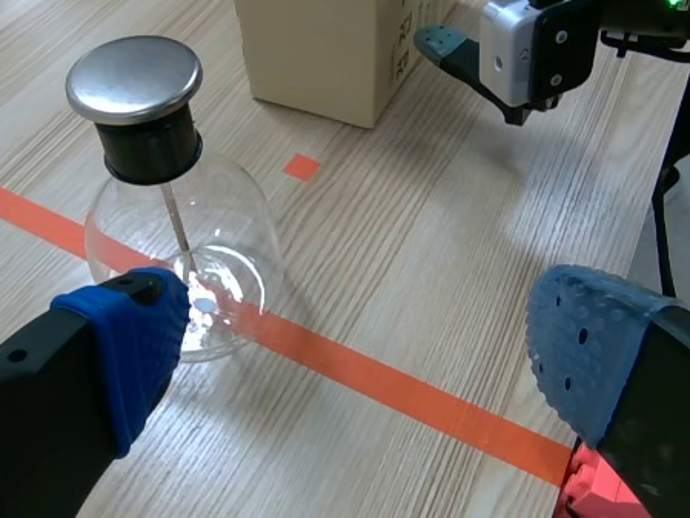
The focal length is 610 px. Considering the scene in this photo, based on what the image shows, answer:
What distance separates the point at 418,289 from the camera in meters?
0.341

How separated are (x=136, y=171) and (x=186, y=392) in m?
0.127

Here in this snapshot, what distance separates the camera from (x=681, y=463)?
89 mm

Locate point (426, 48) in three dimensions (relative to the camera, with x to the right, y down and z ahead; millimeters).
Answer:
(50, -130, 379)

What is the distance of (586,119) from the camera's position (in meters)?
0.420

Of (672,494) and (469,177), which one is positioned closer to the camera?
(672,494)

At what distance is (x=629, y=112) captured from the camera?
0.423 meters

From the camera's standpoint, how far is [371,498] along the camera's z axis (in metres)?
0.275

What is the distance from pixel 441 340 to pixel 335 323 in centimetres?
5.7

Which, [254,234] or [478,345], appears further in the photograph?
[478,345]

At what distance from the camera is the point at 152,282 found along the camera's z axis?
110 mm

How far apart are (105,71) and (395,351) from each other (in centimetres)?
19.3

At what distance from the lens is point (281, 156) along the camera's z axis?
404 millimetres

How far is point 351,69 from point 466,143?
0.299ft

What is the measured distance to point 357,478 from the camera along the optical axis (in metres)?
0.280

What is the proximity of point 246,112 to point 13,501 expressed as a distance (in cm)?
37.7

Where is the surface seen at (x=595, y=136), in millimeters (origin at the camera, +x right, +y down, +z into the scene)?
(165, -81, 409)

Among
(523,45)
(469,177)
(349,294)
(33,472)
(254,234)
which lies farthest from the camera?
(469,177)

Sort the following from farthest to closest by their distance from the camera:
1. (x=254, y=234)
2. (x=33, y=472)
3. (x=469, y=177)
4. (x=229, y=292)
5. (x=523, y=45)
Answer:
(x=469, y=177) → (x=229, y=292) → (x=254, y=234) → (x=523, y=45) → (x=33, y=472)

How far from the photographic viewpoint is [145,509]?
0.272 m

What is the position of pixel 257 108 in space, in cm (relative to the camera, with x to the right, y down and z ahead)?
(-6.3, -10.7, 43.1)

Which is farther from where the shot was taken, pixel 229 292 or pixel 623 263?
pixel 623 263

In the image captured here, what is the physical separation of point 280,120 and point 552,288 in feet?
1.092
